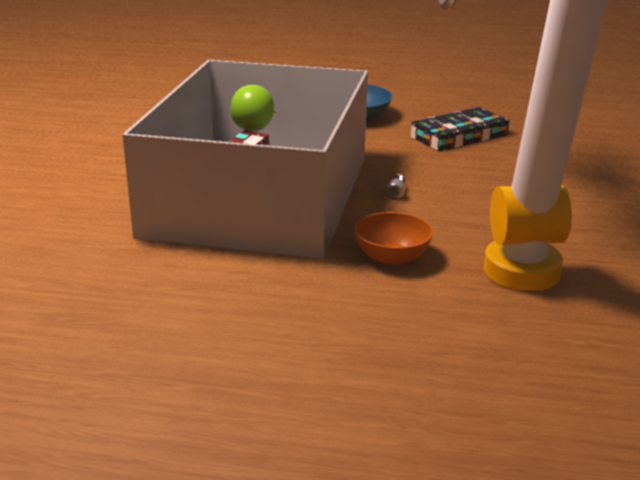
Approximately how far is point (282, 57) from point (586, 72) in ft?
4.250

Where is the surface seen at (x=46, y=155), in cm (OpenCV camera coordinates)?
(-51.6, -15.9, 161.2)

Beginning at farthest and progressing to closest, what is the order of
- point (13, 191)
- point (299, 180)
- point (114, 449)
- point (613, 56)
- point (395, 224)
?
point (613, 56) → point (13, 191) → point (395, 224) → point (299, 180) → point (114, 449)

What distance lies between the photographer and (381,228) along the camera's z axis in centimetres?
130.7

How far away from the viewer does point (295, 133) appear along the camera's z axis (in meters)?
1.615

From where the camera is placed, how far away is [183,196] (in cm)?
126.7

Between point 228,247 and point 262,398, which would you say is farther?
point 228,247

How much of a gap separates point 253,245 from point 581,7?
57.3cm

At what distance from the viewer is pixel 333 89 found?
1.561 meters

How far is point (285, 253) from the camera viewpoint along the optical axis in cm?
127.7

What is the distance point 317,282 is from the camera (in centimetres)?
120.6

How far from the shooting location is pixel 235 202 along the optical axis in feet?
4.114

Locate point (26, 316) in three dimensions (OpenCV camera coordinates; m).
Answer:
(-0.385, 0.100, 1.120)

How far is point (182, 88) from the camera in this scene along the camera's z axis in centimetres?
145.5

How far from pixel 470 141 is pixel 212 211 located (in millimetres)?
633

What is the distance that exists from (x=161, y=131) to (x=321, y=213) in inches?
12.83
